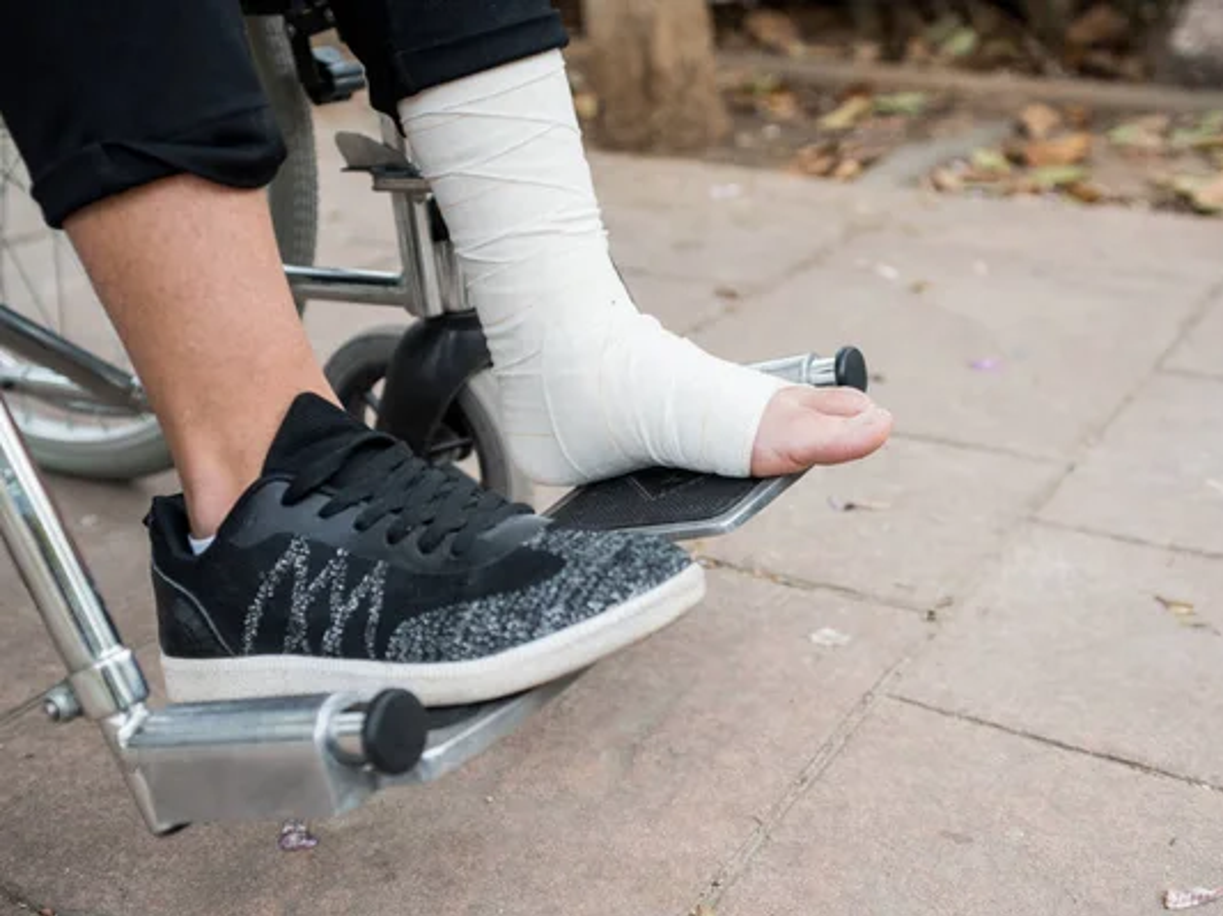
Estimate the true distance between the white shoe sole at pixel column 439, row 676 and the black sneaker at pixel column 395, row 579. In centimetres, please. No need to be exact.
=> approx 6 centimetres
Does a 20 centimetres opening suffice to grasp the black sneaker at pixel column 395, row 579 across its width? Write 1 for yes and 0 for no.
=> 1
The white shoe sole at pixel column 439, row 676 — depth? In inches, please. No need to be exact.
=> 47 inches from the camera.
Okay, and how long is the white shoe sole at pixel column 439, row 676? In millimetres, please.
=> 266 millimetres.
